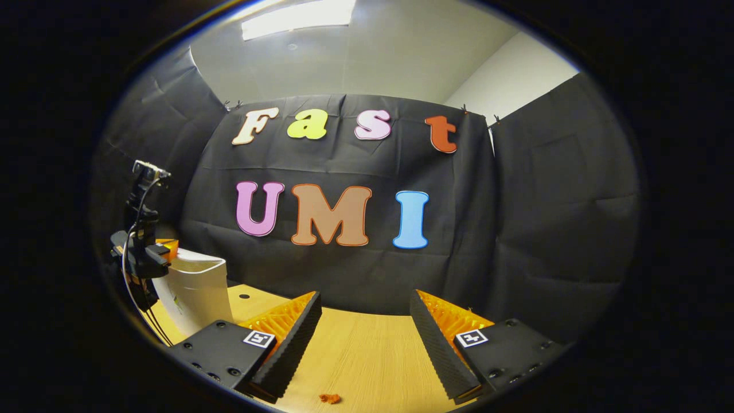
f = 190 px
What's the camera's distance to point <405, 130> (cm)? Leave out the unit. 91.3
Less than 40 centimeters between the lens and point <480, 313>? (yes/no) No.
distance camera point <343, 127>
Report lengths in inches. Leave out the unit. 37.3
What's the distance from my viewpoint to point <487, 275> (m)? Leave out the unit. 0.752
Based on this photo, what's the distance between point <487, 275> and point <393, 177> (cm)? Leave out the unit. 72.3
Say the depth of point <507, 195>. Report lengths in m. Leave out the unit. 0.750
